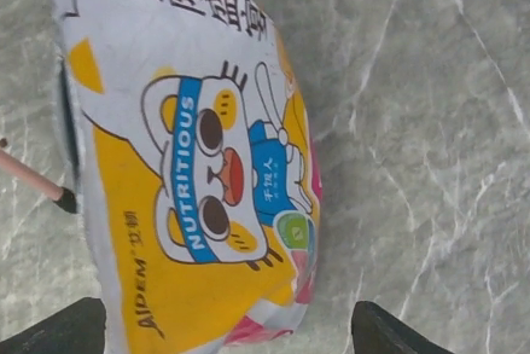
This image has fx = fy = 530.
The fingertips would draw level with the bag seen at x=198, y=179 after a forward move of 5 inches.
